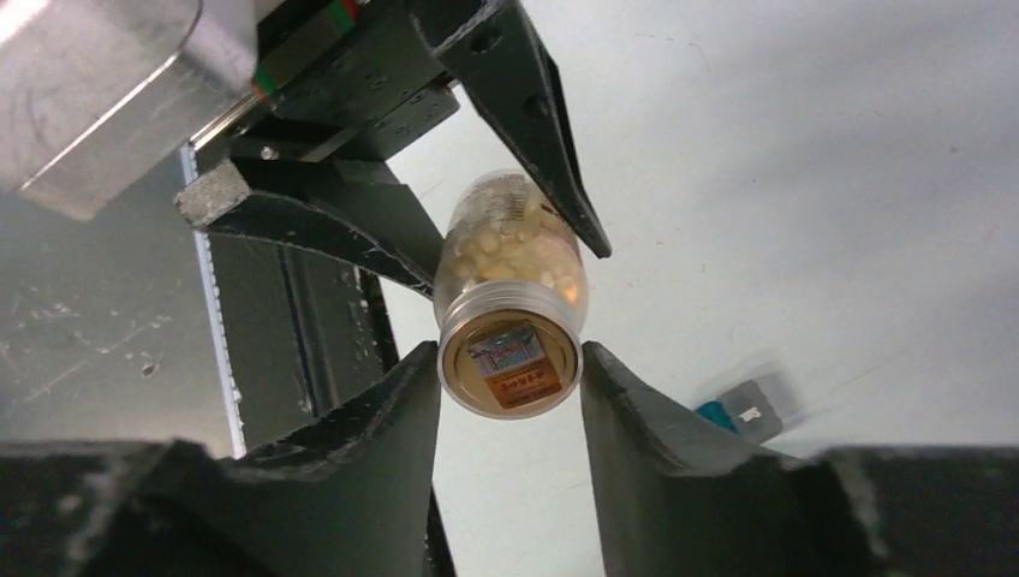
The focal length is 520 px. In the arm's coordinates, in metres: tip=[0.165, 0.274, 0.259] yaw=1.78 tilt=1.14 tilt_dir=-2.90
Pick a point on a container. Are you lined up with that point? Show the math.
Container: pixel (511, 279)
Going straight down, the gripper lands at: (511, 350)
Gap right in the picture ≈ 0.002 m
Gap up in the picture ≈ 0.017 m
Picture right, in the arm's axes = (cos(yaw), sin(yaw)) = (cos(1.78), sin(1.78)) = (-0.208, 0.978)
Picture up, in the arm's axes = (-sin(yaw), cos(yaw)) = (-0.978, -0.208)
Move = gap right × picture right + gap up × picture up = 0.002 × (-0.208, 0.978) + 0.017 × (-0.978, -0.208) = (-0.017, -0.002) m
New position = tip + move = (0.165, 0.274) + (-0.017, -0.002) = (0.148, 0.272) m
Length of the move = √((-0.017)² + (-0.002)²) = 0.017 m
Lined up (within 0.02 m)? 0.017 < 0.02, so yes
